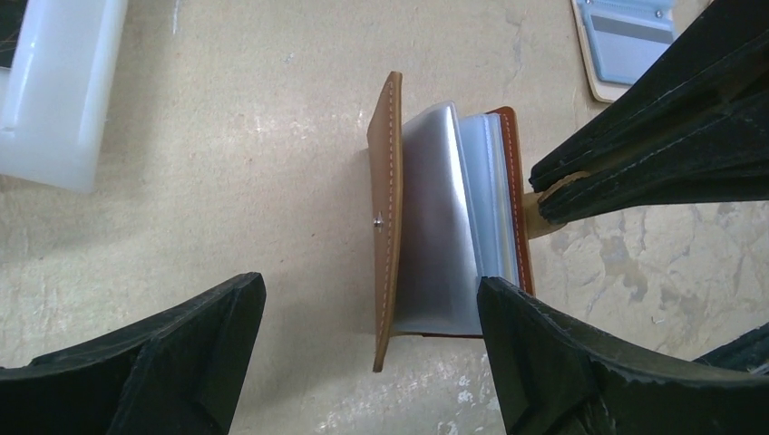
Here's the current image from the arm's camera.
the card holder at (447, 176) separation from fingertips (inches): 2
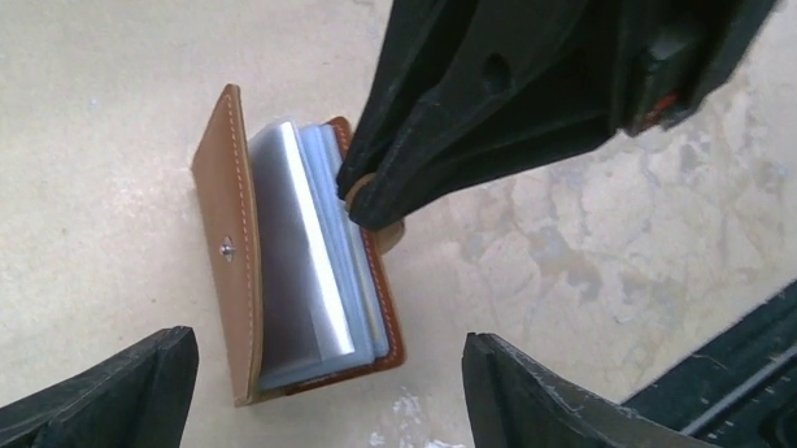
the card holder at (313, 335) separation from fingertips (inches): 2
